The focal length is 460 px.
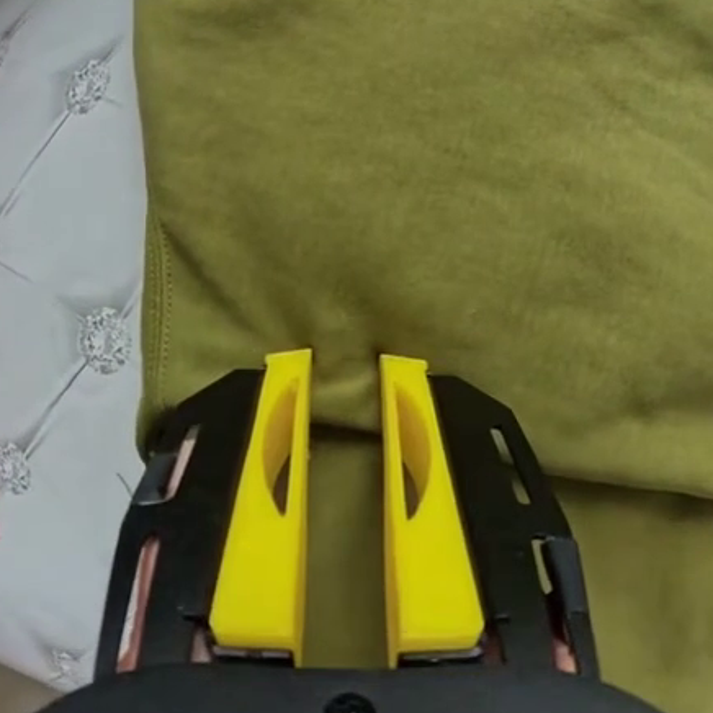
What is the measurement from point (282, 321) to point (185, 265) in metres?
0.049

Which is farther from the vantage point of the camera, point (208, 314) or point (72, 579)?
point (72, 579)

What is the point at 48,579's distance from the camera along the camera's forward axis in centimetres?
23.9

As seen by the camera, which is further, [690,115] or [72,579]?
[72,579]

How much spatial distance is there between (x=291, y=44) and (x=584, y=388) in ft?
0.585

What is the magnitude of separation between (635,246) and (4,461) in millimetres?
362

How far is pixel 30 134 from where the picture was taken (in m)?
0.222

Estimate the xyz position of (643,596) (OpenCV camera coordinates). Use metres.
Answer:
(0.121, 0.101, 0.156)

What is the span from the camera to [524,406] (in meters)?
0.158

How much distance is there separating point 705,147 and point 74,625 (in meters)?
0.427

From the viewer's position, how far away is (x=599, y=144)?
15.2 cm

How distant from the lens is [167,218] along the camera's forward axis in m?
0.180

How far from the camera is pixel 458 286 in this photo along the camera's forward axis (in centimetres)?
16.3

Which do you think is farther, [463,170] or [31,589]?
[31,589]

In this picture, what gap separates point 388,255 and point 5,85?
29.5cm

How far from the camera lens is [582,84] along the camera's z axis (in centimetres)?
15.1

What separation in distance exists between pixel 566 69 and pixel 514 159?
0.048 m

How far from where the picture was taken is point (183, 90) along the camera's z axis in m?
0.168

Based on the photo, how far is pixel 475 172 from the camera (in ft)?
0.530

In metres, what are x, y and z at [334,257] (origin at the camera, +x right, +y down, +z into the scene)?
(-0.008, -0.037, 0.171)

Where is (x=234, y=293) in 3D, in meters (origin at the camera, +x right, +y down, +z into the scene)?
(-0.049, -0.025, 0.179)
